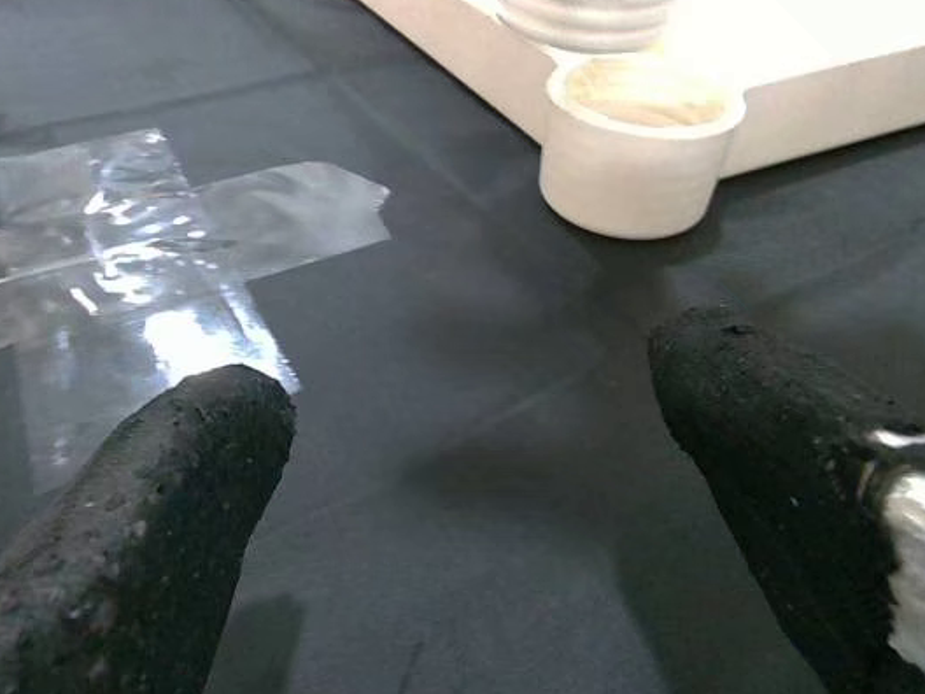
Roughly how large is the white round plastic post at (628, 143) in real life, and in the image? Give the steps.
True size: about 6.1 cm
Edge pixels: (594, 230), (662, 59)
Apparent size = sqrt((662 - 594)^2 + (230 - 59)^2) = 184 px
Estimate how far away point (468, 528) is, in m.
0.15
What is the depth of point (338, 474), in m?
0.16
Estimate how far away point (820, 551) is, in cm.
6.6
